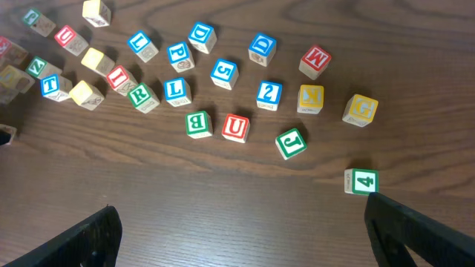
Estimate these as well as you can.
sideways move needed to align with the cube at pixel (x=361, y=106) (centimetres)? Tell me briefly. Answer: Best guess: 16.0cm to the right.
Report the distance the cube at pixel (x=361, y=106) lies ahead of the fingertips along the gripper's heading. Answer in centimetres. Tell me briefly. Answer: About 22.2cm along the axis.
